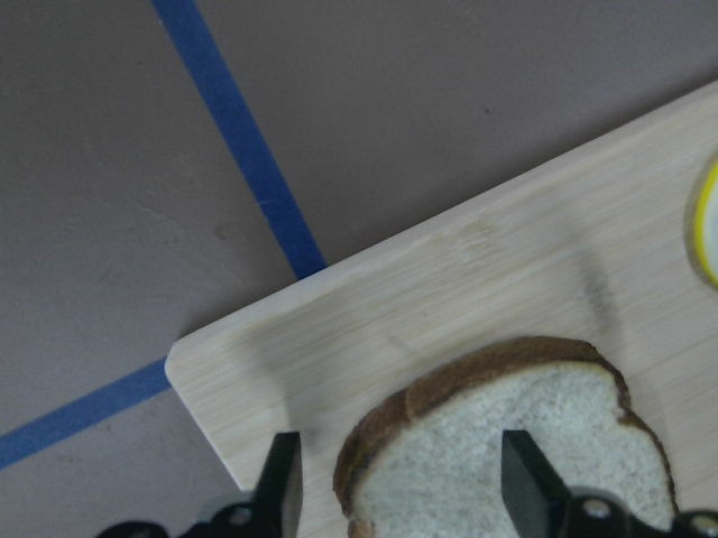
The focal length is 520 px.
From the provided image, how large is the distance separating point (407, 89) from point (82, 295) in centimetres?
11.1

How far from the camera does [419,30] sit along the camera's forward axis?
5.67 inches

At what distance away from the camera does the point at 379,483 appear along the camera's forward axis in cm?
15.1

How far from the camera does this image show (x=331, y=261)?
6.24 inches

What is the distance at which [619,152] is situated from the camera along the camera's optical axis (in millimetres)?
147

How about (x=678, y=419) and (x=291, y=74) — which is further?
(x=678, y=419)

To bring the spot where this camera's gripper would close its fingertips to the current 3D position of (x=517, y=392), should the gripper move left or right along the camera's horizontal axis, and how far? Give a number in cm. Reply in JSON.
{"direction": "right", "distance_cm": 3.2}

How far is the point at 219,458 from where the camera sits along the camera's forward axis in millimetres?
171

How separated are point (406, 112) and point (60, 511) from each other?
16.7cm

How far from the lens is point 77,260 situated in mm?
148

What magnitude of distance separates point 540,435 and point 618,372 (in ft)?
0.10

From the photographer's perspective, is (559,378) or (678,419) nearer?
(559,378)

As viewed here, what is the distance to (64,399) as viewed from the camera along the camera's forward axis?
0.16 m

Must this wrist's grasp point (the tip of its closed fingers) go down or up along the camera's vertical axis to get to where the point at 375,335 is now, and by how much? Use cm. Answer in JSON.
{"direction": "up", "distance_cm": 3.8}

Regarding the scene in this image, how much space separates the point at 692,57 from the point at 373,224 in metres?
0.11

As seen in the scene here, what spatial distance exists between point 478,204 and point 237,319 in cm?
7.7

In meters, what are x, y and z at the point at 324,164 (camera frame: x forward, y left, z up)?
(0.150, 0.011, 0.030)

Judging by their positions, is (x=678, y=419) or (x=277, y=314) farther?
(x=678, y=419)

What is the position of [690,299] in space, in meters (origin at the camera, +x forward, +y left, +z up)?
(0.162, -0.103, -0.010)

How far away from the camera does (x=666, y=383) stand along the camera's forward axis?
17.0 cm

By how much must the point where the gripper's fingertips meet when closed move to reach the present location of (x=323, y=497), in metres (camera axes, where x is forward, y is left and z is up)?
(0.003, 0.024, -0.014)

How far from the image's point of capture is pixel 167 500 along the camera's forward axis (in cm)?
17.3

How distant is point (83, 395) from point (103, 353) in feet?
0.05

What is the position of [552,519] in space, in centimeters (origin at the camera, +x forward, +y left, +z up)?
(11.4, -4.2, -5.5)

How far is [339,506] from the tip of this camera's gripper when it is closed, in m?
0.03
